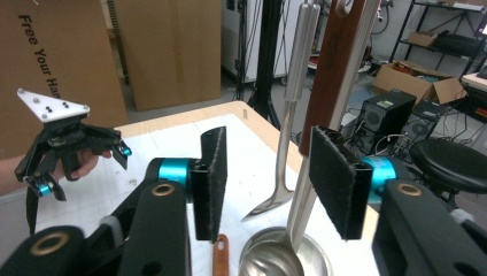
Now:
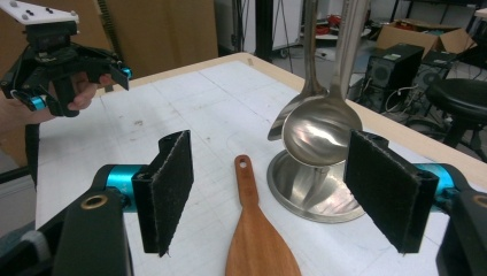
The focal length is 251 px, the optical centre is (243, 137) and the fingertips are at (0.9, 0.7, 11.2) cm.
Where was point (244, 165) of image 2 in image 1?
[221, 245]
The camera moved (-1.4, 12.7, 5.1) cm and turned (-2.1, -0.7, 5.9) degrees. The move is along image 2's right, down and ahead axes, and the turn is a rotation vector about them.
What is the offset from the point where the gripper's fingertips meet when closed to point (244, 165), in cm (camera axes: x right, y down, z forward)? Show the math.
Same point in image 1: (221, 245)
Lens distortion: small
Corrected for the turn = (221, 245) rotated by (2.1, 0.7, -5.9) degrees = (235, 236)
Parallax in y = 236 - 165 = 71 px
Pixels from centre = 236 - 137 = 99 px
Depth = (focal length × move down - pixels from centre × move ahead) / parallax = (251 × 12.7 - 99 × 5.1) / 71 = (3187.7 - 504.9) / 71 = 2682.8 / 71 = 37.8 cm
Right of the camera ≈ 0.0 cm
Down from the camera ≈ 4.1 cm
From the fingertips = (right, down, depth) - fingertips = (0.0, 4.1, 37.8) - (0.9, 0.7, 11.2) = (-0.9, 3.4, 26.6) cm
Between the fingers? no
